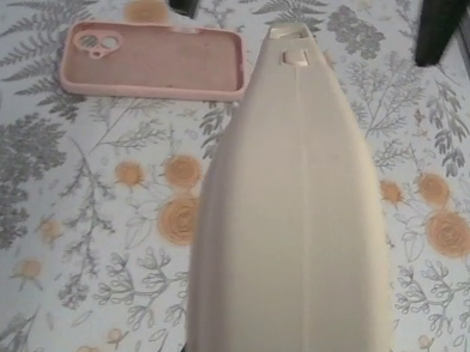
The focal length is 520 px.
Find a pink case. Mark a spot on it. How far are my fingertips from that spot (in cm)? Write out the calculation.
Where the fingertips would meet: at (285, 315), depth: about 9.5 cm
Pink case: at (137, 60), depth: about 44.8 cm
Ahead = object depth - fingertip depth = 44.8 - 9.5 = 35.3 cm
Right of the fingertips: about -12.1 cm
Down from the fingertips: about -9.3 cm
Distance = sqrt(ahead^2 + right^2 + down^2) = sqrt(35.3^2 + (-12.1)^2 + (-9.3)^2) = 38.5 cm
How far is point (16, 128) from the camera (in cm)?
39.1
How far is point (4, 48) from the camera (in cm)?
43.3
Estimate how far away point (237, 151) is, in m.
0.070
